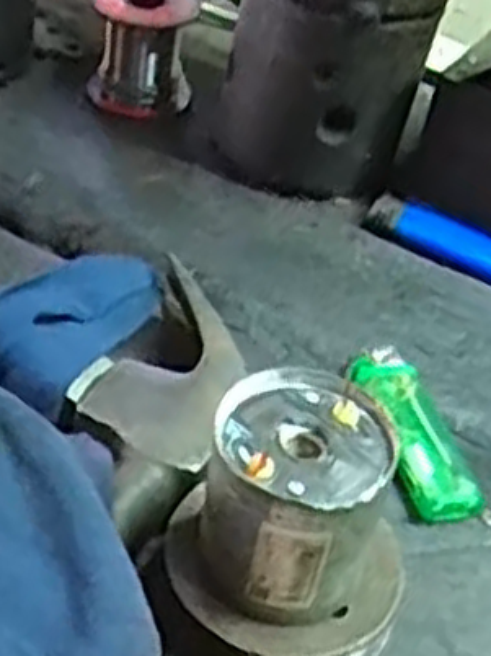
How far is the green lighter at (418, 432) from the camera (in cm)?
40.6
